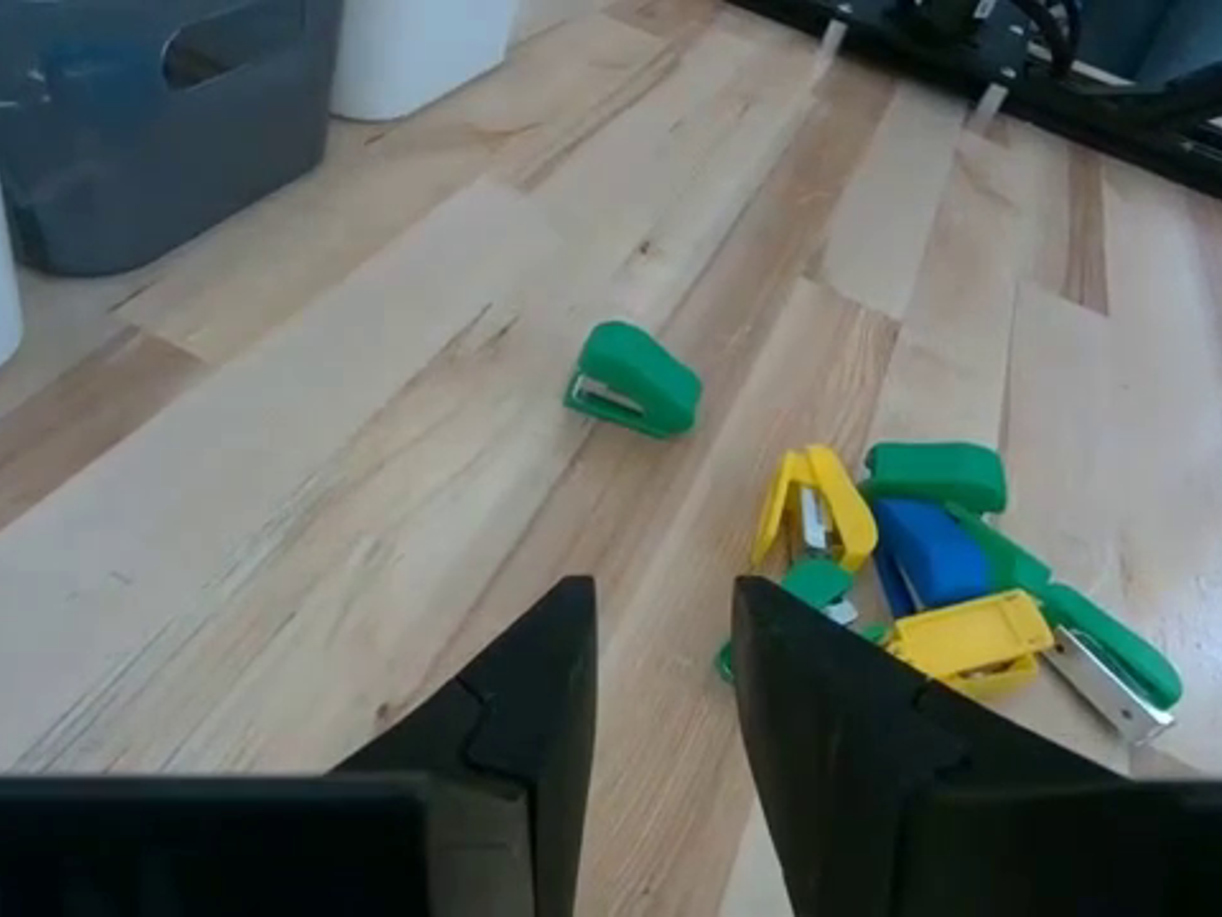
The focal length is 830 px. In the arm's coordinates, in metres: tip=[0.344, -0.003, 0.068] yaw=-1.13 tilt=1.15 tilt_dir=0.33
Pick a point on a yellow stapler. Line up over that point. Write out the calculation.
Yellow stapler: at (818, 505)
Spot straight below the gripper: (553, 837)
Error right in the picture ≈ 0.066 m
Error up in the picture ≈ 0.087 m
Picture right, in the arm's axes = (cos(yaw), sin(yaw)) = (cos(-1.13), sin(-1.13)) = (0.427, -0.904)
Picture up, in the arm's axes = (-sin(yaw), cos(yaw)) = (0.904, 0.427)
Move = error right × picture right + error up × picture up = 0.066 × (0.427, -0.904) + 0.087 × (0.904, 0.427) = (0.107, -0.023) m
New position = tip + move = (0.344, -0.003) + (0.107, -0.023) = (0.451, -0.026) m
Distance to move = √(0.107² + (-0.023)²) = 0.109 m
Lined up before the move (within 0.02 m)? 0.109 ≥ 0.02, so no
